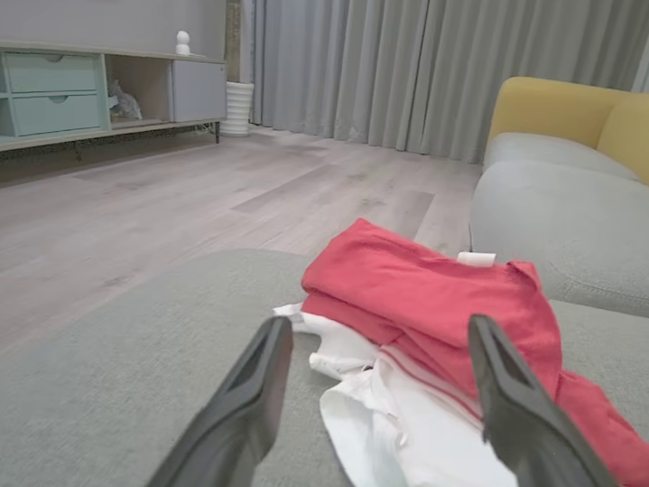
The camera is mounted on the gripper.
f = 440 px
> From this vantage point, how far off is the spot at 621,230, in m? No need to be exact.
Roughly 0.7 m.
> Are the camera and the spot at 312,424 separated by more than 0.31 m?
No.
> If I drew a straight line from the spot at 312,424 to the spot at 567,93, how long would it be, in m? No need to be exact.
Roughly 2.8 m.
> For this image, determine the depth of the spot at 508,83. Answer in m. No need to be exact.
Roughly 2.7 m.
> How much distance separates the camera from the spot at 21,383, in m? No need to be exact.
Roughly 0.3 m.
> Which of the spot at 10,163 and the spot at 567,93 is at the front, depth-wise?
The spot at 10,163.
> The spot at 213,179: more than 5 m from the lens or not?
No.
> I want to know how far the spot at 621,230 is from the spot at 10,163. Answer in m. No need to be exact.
Roughly 2.3 m.
